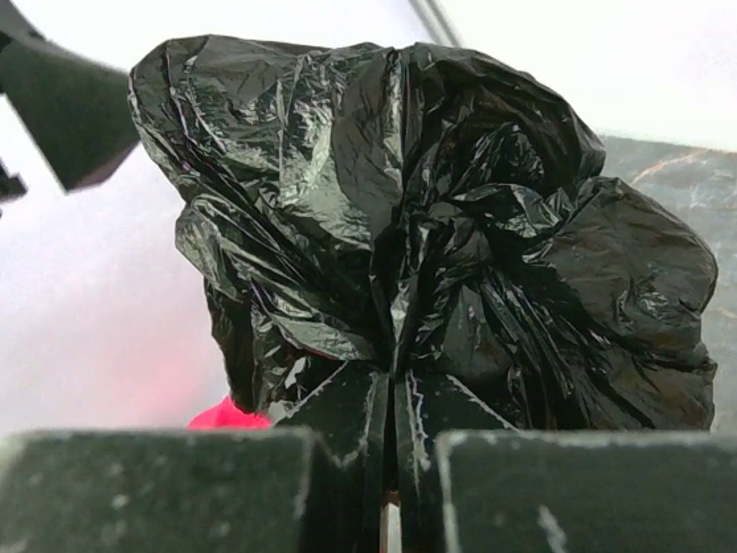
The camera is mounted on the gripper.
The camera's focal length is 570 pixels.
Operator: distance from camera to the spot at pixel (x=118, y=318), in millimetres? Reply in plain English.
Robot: 772 mm or so.
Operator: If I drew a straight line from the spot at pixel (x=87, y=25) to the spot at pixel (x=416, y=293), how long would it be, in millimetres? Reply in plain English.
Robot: Around 696 mm, point to point.
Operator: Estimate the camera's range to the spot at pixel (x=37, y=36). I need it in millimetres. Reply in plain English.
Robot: It's roughly 248 mm from the lens.
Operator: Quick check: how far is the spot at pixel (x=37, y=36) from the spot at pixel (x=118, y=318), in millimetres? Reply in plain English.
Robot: It's about 577 mm.
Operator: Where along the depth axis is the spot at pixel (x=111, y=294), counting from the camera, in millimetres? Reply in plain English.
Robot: I'd estimate 760 mm.
